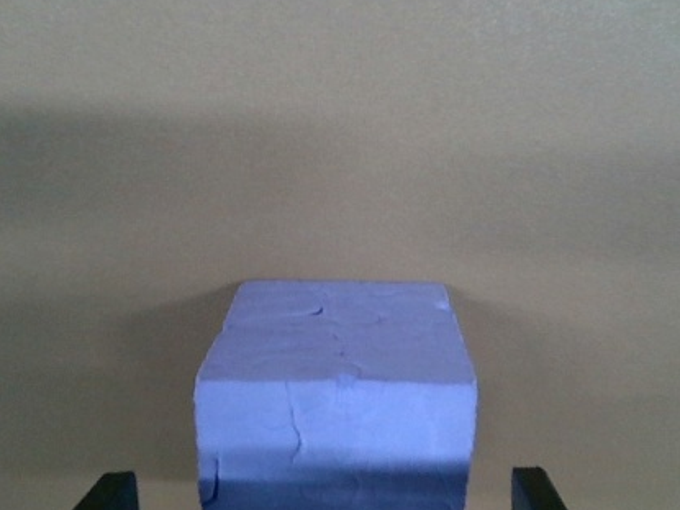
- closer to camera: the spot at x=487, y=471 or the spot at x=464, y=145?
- The spot at x=464, y=145.
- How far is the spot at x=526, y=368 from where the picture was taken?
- 19.7 cm.
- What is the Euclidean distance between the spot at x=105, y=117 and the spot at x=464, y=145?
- 9.8 cm.
